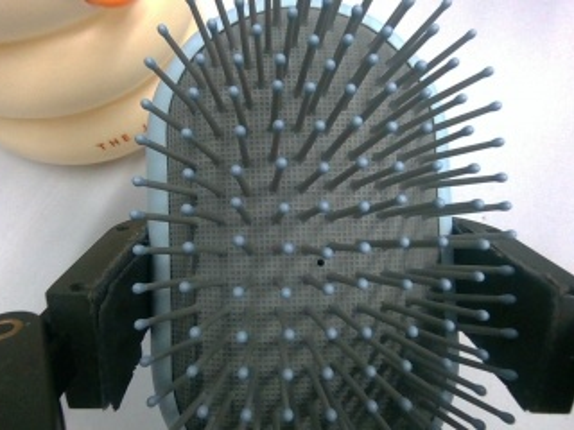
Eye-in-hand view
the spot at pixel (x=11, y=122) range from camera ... 0.13 meters
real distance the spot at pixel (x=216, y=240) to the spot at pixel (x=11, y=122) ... 0.10 meters
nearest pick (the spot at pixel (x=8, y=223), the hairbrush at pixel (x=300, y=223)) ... The hairbrush at pixel (x=300, y=223)
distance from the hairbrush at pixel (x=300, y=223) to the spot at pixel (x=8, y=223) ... 0.13 meters
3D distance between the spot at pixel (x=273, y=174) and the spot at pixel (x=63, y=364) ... 0.05 meters
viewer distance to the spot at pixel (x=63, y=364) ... 0.06 meters
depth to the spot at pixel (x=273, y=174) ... 0.08 meters
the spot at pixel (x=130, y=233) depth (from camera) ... 0.08 meters
